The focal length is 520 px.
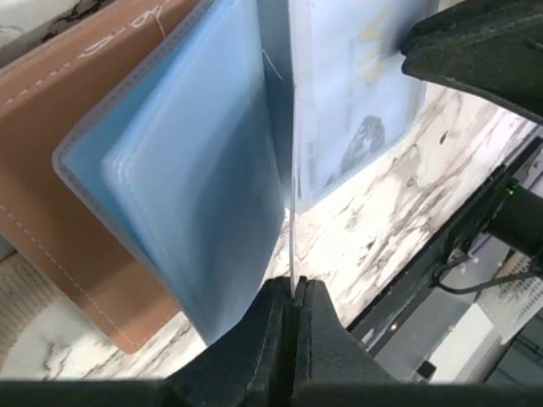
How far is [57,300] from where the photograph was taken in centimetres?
14.1

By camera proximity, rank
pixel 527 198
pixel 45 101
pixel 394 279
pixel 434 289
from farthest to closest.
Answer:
pixel 434 289 > pixel 527 198 > pixel 394 279 > pixel 45 101

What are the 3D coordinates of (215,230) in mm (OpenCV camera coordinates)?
(-13, 6, 127)

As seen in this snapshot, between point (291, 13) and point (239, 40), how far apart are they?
16mm

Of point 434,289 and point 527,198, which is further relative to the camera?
point 434,289

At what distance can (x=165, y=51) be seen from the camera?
0.101 metres

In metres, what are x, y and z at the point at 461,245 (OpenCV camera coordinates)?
(0.195, 0.043, 0.518)

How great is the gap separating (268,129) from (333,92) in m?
0.023

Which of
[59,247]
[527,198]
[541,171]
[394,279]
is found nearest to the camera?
[59,247]

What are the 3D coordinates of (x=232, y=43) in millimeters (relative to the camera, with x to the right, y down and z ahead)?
(-8, -35, 117)

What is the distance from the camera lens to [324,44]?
0.139 meters

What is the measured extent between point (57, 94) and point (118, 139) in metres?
0.020

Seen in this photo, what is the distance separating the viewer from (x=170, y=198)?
102 mm

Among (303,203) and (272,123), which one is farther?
(303,203)

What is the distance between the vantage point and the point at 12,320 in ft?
0.427

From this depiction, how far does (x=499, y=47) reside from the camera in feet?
0.492

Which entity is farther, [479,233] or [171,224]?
[479,233]

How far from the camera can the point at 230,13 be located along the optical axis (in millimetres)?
112

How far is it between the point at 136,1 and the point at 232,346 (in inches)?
2.62

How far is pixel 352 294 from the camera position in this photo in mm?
348

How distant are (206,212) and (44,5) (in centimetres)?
5.0

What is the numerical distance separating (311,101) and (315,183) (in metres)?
0.038

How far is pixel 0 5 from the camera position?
92 millimetres
